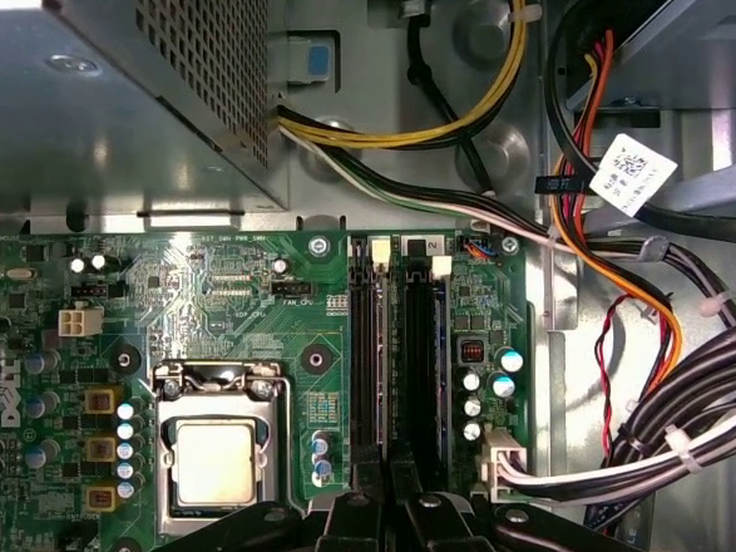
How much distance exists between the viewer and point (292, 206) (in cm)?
20.1

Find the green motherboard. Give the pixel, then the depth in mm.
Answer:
(243,291), 191 mm

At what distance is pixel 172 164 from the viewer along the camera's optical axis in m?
0.119

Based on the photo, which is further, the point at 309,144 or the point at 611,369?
the point at 611,369

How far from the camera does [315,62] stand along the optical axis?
20.2cm

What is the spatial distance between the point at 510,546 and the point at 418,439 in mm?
83

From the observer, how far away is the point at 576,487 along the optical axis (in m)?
0.139

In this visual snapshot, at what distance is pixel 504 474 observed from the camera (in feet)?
0.529

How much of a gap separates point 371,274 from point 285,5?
0.115 meters

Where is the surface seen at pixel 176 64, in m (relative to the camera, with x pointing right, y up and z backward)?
(-0.033, 0.036, -0.084)

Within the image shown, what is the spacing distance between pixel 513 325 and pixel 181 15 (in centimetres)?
15.1

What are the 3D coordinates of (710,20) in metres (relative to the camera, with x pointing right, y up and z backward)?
(0.088, 0.066, -0.129)

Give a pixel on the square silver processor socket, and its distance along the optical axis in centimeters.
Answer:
(215, 461), 18.3 centimeters

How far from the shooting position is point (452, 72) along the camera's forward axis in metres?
0.202

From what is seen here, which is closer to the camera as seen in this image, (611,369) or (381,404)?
(381,404)

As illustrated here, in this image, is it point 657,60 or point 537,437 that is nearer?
point 657,60

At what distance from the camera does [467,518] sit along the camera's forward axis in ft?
0.336

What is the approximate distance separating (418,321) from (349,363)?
0.031 m

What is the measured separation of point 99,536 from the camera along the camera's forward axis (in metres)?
0.188
